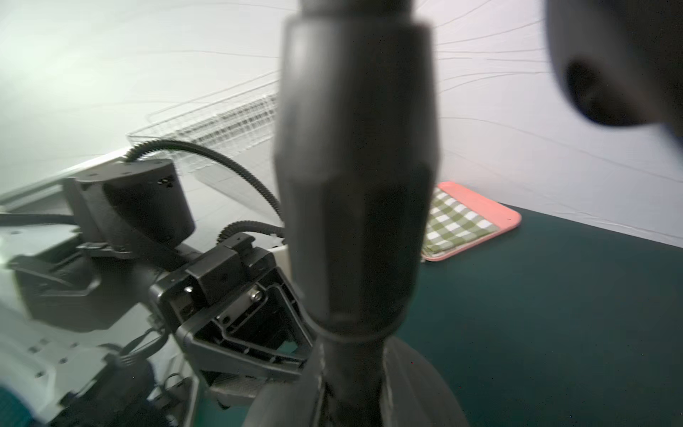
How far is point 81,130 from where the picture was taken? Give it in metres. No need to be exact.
0.50 metres
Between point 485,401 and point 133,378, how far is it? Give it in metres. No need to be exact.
0.44 metres
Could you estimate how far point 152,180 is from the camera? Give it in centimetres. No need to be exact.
18 centimetres
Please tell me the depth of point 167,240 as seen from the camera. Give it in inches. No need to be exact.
7 inches
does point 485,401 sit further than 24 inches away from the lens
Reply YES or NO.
NO
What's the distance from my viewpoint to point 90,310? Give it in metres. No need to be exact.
0.19 metres
